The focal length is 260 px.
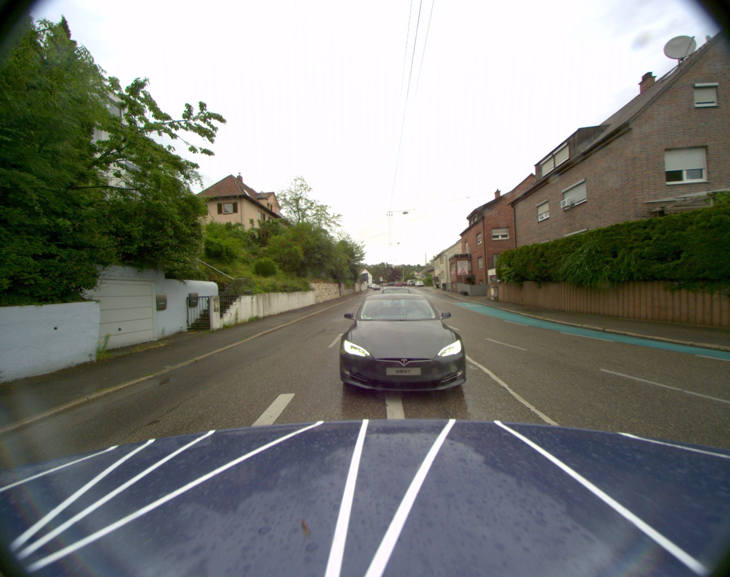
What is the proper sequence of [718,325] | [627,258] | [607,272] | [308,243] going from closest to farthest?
[718,325]
[627,258]
[607,272]
[308,243]

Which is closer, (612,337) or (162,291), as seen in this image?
(612,337)

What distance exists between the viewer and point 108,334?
7.68 m

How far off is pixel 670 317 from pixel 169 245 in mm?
17980

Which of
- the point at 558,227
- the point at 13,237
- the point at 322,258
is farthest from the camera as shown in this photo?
the point at 322,258

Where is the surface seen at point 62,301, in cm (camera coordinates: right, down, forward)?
(-697, 22, 587)

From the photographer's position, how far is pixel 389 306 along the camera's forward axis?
5405 millimetres

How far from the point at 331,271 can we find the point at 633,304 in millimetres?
29321

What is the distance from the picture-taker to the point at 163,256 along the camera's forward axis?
346 inches

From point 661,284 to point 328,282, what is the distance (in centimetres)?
2773

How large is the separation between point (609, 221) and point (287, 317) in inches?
721

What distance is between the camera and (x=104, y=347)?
6331 mm

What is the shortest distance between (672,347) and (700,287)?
3944 millimetres

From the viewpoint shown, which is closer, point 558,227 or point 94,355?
point 94,355

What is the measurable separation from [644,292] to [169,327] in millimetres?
18746

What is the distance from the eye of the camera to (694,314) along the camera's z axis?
29.7ft

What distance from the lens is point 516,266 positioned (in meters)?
16.6

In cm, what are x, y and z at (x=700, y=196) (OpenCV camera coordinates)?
(1272, -361, 977)

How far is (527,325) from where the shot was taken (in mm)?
11007

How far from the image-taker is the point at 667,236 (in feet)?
30.3

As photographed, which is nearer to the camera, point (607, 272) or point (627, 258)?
point (627, 258)

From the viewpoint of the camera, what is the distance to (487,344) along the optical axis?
760 cm

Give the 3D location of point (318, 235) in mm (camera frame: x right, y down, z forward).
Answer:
(-5511, -6373, 29248)
